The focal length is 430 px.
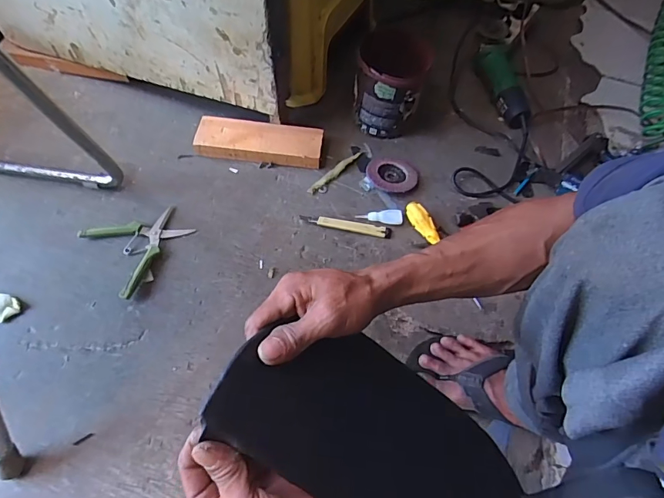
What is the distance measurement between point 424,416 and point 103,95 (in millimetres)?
861

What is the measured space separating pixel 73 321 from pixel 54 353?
5.1 cm

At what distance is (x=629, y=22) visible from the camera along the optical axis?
1.140 m

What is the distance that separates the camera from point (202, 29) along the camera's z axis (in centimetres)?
69.8

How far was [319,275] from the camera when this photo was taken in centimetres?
36.4

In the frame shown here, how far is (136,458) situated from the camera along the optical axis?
1.871 ft

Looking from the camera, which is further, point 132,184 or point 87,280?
point 132,184

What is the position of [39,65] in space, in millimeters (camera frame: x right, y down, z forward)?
(-604, -378, 889)

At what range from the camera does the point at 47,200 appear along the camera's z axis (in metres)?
0.758

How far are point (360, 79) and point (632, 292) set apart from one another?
0.645m

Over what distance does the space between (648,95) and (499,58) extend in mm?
341

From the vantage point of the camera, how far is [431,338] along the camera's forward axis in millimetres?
672

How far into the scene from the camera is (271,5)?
2.111 ft

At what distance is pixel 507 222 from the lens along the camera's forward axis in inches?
16.08

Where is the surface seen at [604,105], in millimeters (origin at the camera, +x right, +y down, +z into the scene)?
(605, -319, 956)

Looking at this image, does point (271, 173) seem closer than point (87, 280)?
No

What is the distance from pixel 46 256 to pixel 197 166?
29.4 centimetres

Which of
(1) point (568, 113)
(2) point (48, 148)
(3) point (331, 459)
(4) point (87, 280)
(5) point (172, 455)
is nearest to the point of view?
(3) point (331, 459)

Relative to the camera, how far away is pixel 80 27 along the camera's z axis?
776 millimetres

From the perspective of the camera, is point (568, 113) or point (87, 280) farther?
point (568, 113)

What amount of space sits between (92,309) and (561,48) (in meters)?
1.217

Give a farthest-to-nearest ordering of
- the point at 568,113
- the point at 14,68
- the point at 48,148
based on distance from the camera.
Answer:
1. the point at 568,113
2. the point at 48,148
3. the point at 14,68

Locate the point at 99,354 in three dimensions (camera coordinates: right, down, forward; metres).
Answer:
(-0.340, 0.155, 0.630)
